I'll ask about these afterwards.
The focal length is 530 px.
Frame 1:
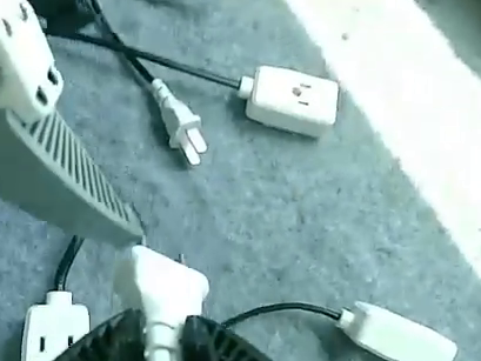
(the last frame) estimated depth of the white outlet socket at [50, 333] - 0.226 m.
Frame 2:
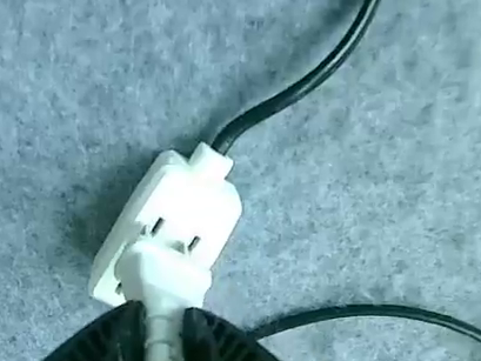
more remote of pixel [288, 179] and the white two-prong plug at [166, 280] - Pixel [288, 179].
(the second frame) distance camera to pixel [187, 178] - 0.150 m.
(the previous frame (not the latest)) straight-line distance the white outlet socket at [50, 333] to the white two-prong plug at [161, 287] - 0.123 m.
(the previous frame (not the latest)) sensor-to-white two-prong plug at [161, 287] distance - 0.129 m.
